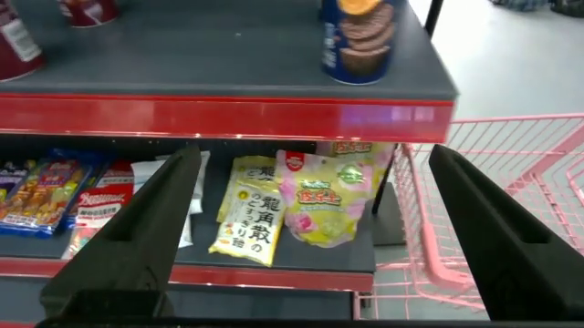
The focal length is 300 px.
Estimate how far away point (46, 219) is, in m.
0.637
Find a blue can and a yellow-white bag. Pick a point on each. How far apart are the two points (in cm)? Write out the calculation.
Blue can: pixel (360, 37), depth ≈ 24.2 cm
Yellow-white bag: pixel (251, 223), depth ≈ 62.0 cm
Gap in the image plane ≈ 26.5 cm
Depth gap = 62.0 - 24.2 = 37.8 cm
Straight-line distance = √(gap in the image plane² + depth gap²) = √(26.5² + 37.8²) = 46.2 cm
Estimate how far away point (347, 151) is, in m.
0.620
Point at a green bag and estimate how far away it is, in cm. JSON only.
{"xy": [333, 201], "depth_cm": 52.8}
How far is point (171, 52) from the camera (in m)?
0.331
